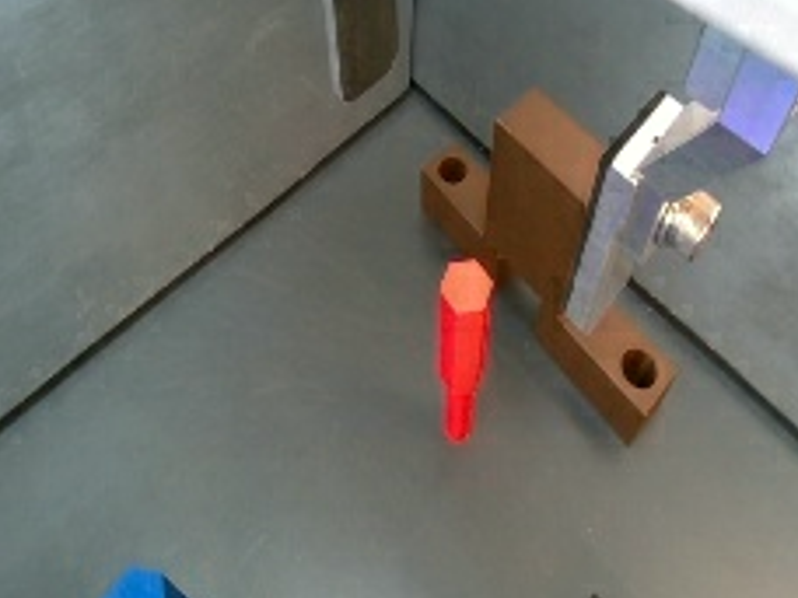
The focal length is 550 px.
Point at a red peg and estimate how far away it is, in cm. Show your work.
Pixel: (467, 292)
Edge pixels: (443, 350), (485, 352)
Apparent size = sqrt((485 - 443)^2 + (352 - 350)^2) = 42 px
Actual size ≈ 1.9 cm
Depth = focal length * actual size / apparent size = 550 * 1.9 / 42 = 24.9 cm
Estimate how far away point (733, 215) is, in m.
0.32
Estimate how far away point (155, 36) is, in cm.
33.7
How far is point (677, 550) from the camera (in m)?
0.28
